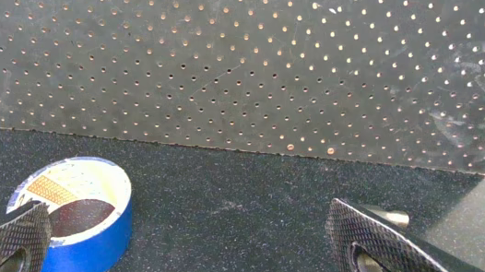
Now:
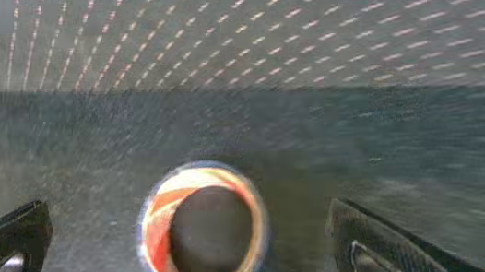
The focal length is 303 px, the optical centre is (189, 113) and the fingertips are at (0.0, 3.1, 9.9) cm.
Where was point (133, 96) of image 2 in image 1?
[35, 135]
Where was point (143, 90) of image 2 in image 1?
[46, 132]
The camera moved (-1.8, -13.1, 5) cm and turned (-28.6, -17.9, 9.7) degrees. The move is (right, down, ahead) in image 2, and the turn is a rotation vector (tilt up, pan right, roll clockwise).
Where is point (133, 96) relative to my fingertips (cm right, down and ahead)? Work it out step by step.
In image 1: (35, 135)
Lens distortion: small
Corrected for the turn = (35, 135) rotated by (28.6, 17.9, -9.7) degrees = (128, -1)
Disparity in y = -1 − 96 = -97 px
Pixels from centre = -1 − 113 = -114 px
Depth = (focal length × move down − pixels from centre × move ahead) / disparity = (303 × (-13.1) − (-114) × 5) / (-97) = (-3969.3 − (-570)) / (-97) = -3399.3 / (-97) = 35.0 cm
Right of the camera = (x − centre x) × depth / focal length = (133 − 189) × 35.0 / 303 = -6.5 cm
Down from the camera = (y − centre y) × depth / focal length = (96 − 113) × 35.0 / 303 = -2.0 cm
Offset = (right, down, depth) − fingertips = (-6.5, -2.0, 35.0) − (0.0, 3.1, 9.9) = (-6.5, -5.1, 25.1) cm
Between the fingers? no
